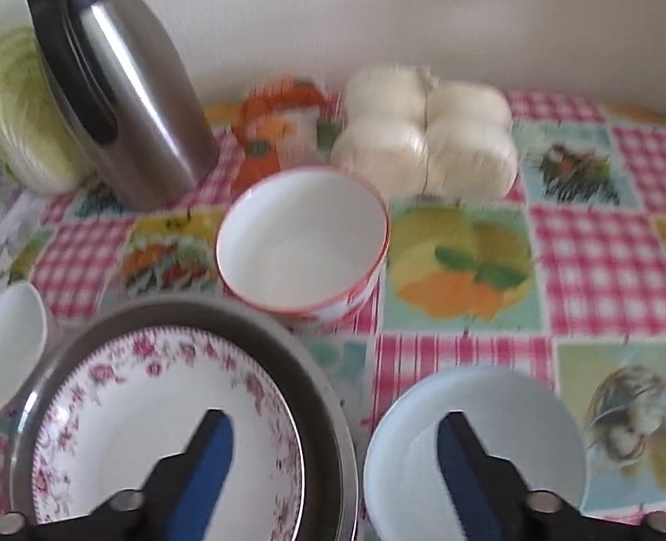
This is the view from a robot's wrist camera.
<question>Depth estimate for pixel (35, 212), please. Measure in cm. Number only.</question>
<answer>45.1</answer>
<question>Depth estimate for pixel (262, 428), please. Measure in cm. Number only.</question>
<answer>22.3</answer>
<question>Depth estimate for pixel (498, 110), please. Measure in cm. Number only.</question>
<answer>31.1</answer>
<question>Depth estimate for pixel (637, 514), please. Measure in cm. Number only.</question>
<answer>18.2</answer>
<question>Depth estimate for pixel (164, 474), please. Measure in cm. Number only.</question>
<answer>7.8</answer>
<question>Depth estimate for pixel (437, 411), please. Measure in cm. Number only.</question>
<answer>21.5</answer>
